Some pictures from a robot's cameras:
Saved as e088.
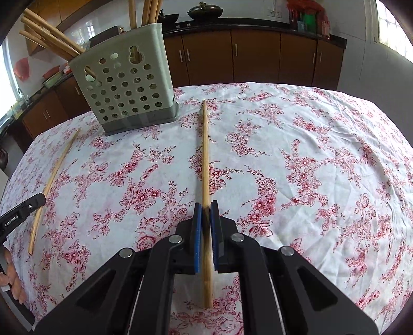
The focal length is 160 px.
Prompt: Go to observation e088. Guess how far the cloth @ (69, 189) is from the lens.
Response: Estimated at 16.0 centimeters.

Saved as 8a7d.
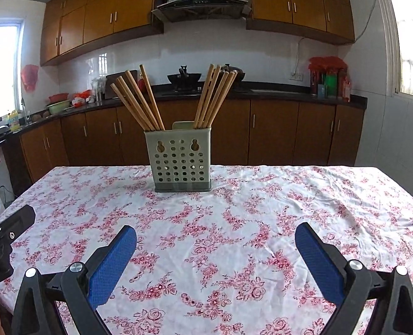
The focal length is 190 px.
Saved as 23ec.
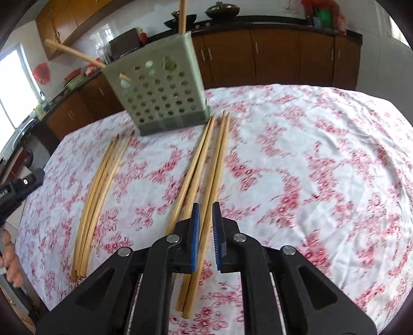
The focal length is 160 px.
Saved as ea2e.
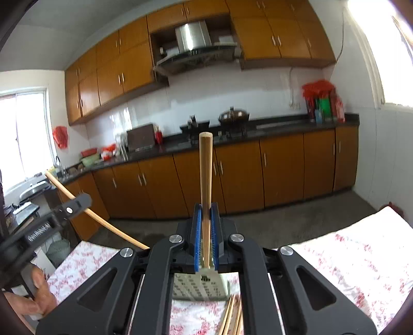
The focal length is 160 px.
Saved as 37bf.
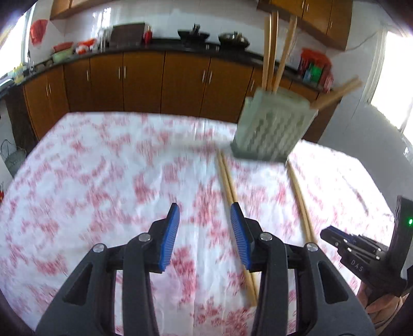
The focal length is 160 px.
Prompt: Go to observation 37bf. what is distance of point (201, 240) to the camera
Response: That's 18.0 centimeters.

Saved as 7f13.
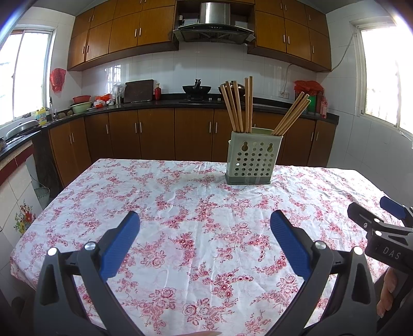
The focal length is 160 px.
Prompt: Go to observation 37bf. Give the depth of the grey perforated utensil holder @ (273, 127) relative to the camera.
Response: Roughly 25.2 centimeters from the viewpoint.

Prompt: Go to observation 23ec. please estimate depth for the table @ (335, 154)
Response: 15.6 centimeters, roughly.

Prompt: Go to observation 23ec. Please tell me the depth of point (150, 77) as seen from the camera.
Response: Somewhere near 18.1 centimeters.

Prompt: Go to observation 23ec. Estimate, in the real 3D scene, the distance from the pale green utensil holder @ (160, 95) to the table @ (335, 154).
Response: Looks like 25.4 centimeters.

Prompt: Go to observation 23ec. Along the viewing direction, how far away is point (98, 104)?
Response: Around 142.3 centimeters.

